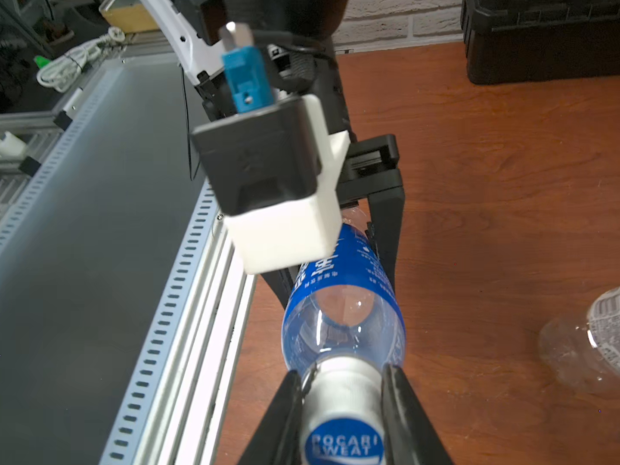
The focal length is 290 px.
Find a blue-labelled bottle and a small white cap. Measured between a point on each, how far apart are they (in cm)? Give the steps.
Blue-labelled bottle: pixel (344, 331), depth ≈ 10.5 cm
Small white cap: pixel (341, 433), depth ≈ 7.8 cm
Offset across the image ≈ 1.7 cm
Depth offset = 10.5 − 7.8 = 2.7 cm
Total distance = √(offset across the image² + depth offset²) = √(1.7² + 2.7²) = 3.2 cm
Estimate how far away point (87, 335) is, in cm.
39.4
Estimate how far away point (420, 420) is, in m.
0.070
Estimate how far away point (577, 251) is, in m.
0.338
